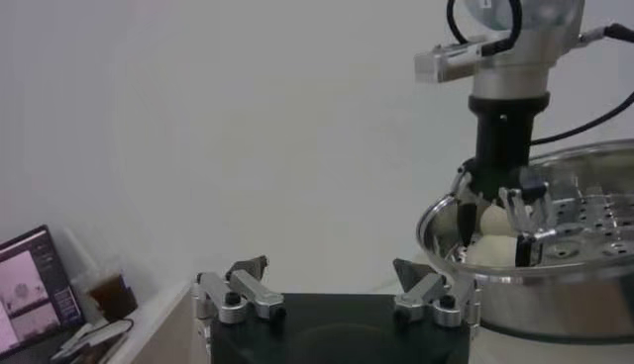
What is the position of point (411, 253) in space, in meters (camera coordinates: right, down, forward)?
(0.210, 0.159, 0.735)

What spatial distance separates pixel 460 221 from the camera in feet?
1.345

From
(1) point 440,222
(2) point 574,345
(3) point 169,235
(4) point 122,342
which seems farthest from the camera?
(3) point 169,235

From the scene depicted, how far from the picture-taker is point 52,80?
0.702m

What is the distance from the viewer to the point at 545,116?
0.660 m

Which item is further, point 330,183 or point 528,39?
point 330,183

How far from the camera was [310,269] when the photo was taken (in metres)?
0.762

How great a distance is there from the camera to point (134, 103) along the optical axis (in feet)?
2.323

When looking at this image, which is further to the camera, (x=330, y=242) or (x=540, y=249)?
(x=330, y=242)

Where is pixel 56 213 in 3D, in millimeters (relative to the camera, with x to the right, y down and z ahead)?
(-610, 70, 751)

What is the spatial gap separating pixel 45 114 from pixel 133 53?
24.4 cm

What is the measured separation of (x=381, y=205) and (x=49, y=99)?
77.0 centimetres

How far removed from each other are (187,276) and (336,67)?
0.589m

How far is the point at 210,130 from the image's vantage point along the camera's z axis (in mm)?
714

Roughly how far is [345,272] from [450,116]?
416mm

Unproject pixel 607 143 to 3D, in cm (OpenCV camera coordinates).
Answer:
(37.7, -5.1, 42.1)

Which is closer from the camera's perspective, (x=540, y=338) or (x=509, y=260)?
(x=540, y=338)

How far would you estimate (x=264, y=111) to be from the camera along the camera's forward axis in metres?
0.703

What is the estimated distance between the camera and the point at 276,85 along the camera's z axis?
2.271 ft

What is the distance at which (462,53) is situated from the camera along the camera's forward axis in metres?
0.292

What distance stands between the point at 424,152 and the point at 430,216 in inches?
10.29

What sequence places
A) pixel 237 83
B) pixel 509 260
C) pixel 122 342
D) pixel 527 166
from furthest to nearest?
pixel 237 83 → pixel 122 342 → pixel 509 260 → pixel 527 166

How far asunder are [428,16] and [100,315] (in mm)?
952
